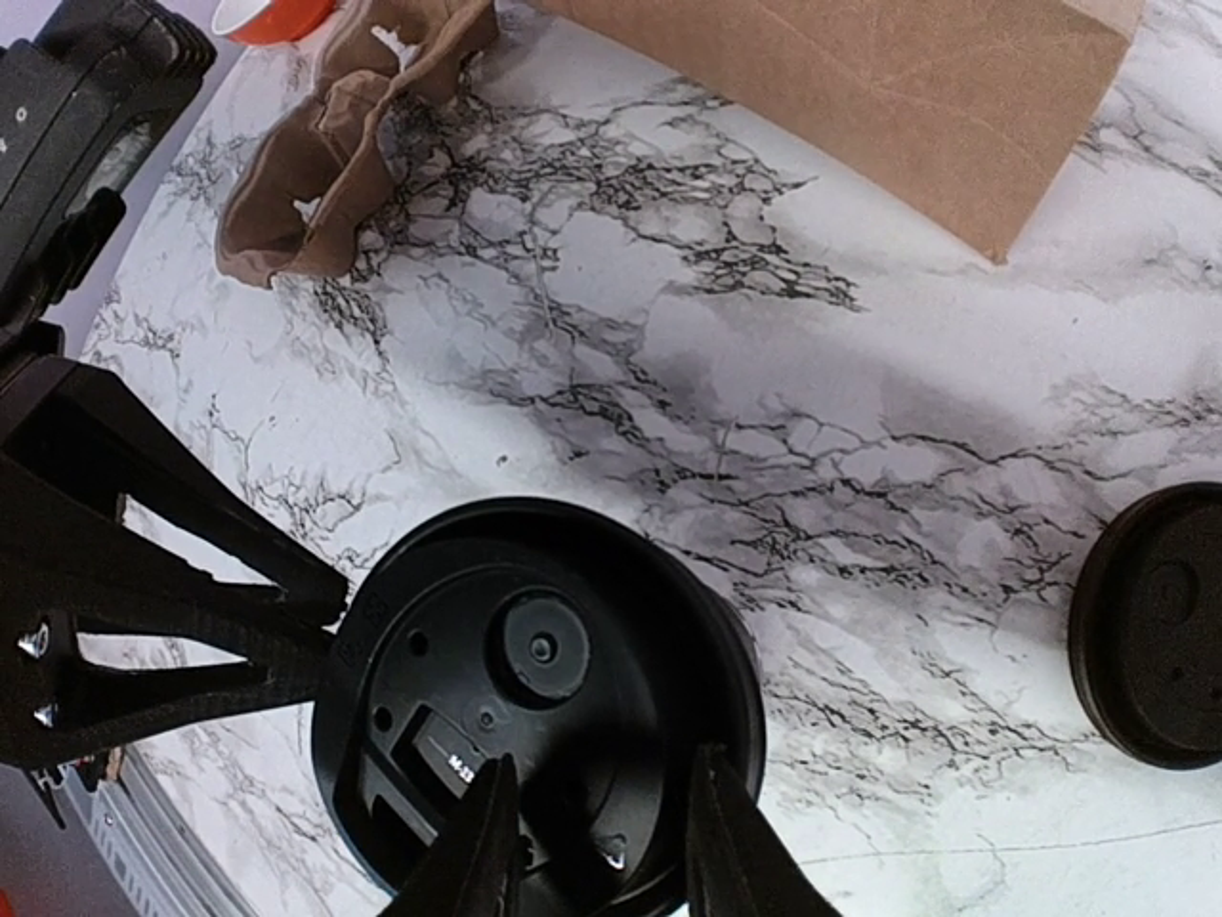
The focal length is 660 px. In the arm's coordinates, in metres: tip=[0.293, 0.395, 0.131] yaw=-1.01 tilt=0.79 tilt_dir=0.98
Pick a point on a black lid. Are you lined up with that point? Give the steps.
Black lid: at (524, 629)
Going straight down, the gripper lands at: (602, 786)
Gap right in the image ~ -0.014 m
Gap up in the image ~ 0.025 m
Image right, in the arm's axes = (cos(yaw), sin(yaw)) = (cos(-1.01), sin(-1.01)) = (0.532, -0.847)
Image up, in the arm's axes = (-sin(yaw), cos(yaw)) = (0.847, 0.532)
Move = gap right * image right + gap up * image up = -0.014 * (0.532, -0.847) + 0.025 * (0.847, 0.532) = (0.014, 0.025) m
Target = tip + move = (0.293, 0.395) + (0.014, 0.025) = (0.307, 0.420) m
Length of the move = sqrt(0.014**2 + 0.025**2) = 0.029 m
Lined up (within 0.02 m)? 0.029 >= 0.02, so no
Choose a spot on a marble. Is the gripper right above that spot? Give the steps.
Marble: at (625, 304)
Going straight down, the gripper lands at: (602, 786)
Gap right in the image ~ -0.036 m (measured in the arm's xy plane; from this camera angle, the point appears right of the landing spot)
Gap up in the image ~ 0.143 m
Image right, in the arm's axes = (cos(yaw), sin(yaw)) = (cos(-1.01), sin(-1.01)) = (0.532, -0.847)
Image up, in the arm's axes = (-sin(yaw), cos(yaw)) = (0.847, 0.532)
Move = gap right * image right + gap up * image up = -0.036 * (0.532, -0.847) + 0.143 * (0.847, 0.532) = (0.102, 0.107) m
Target = tip + move = (0.293, 0.395) + (0.102, 0.107) = (0.395, 0.502) m
Length of the move = sqrt(0.102**2 + 0.107**2) = 0.148 m
Lined up (within 0.02 m)? 0.148 >= 0.02, so no
